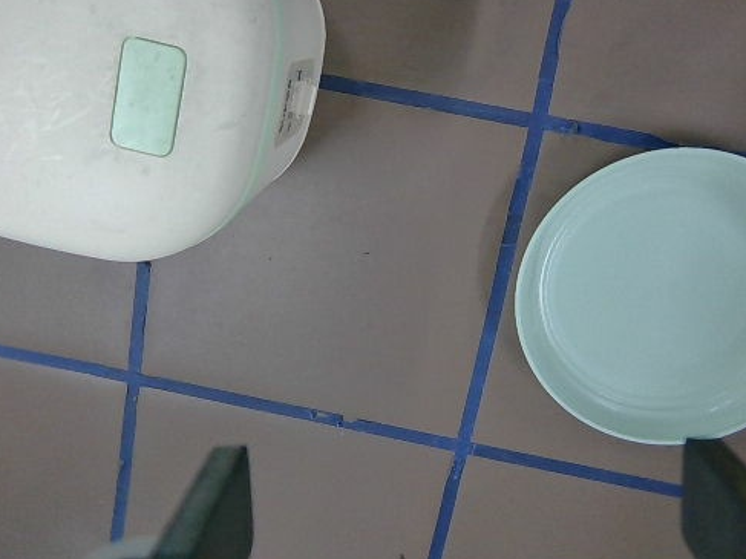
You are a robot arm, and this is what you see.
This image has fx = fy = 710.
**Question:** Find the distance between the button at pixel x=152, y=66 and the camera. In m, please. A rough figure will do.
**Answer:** Around 0.28 metres.

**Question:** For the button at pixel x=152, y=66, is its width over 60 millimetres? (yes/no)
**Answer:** No.

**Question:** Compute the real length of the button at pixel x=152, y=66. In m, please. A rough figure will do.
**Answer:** Around 0.04 metres.

